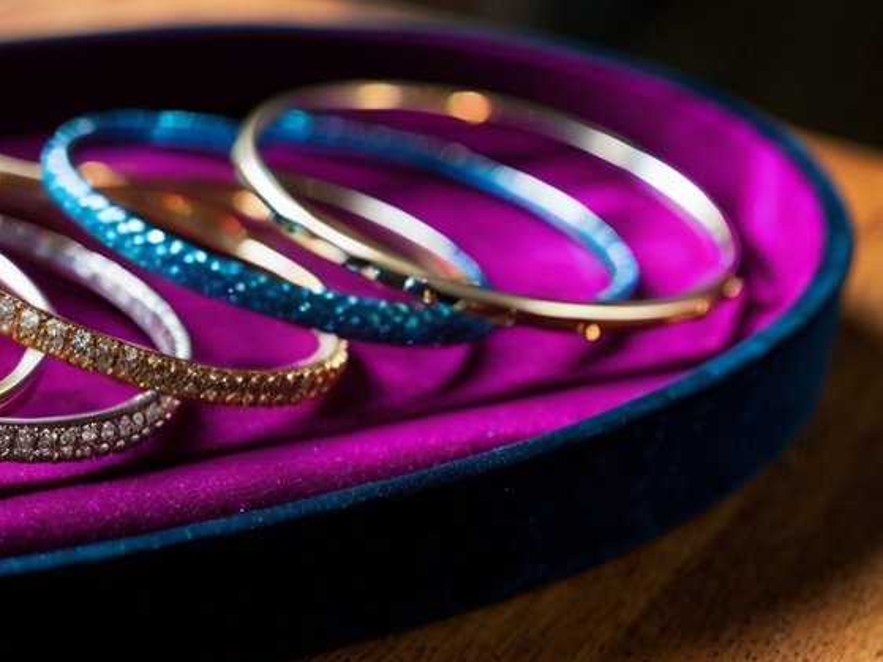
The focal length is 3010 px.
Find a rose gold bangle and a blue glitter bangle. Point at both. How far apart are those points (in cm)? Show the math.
Rose gold bangle: pixel (41, 321), depth ~ 33.9 cm
Blue glitter bangle: pixel (277, 288), depth ~ 35.5 cm
Offset in the image plane ~ 2.8 cm
Depth offset = 35.5 - 33.9 = 1.6 cm
Straight-line distance = sqrt(offset in the image plane**2 + depth offset**2) = sqrt(2.8**2 + 1.6**2) = 3.2 cm
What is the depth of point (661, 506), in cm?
34.6
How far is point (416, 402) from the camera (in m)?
0.36
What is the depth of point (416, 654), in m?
0.33
